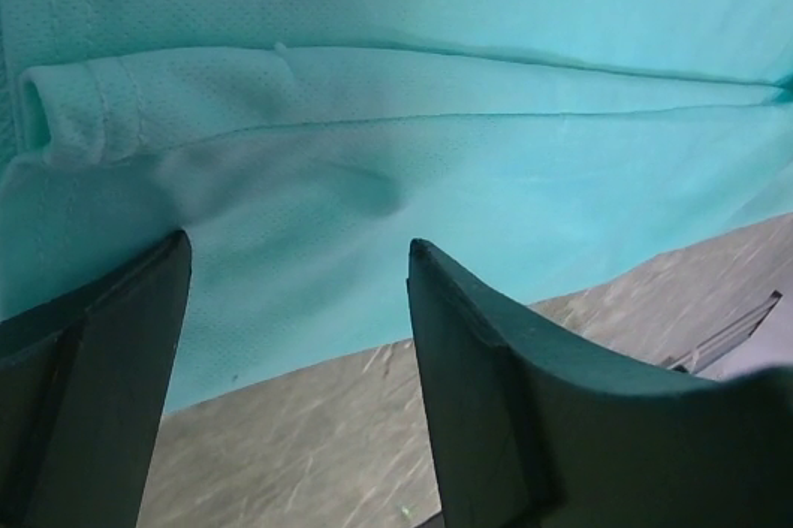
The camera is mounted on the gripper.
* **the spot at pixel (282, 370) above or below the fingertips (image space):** below
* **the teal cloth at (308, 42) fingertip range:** 0.052 m
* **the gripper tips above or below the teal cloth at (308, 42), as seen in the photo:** below
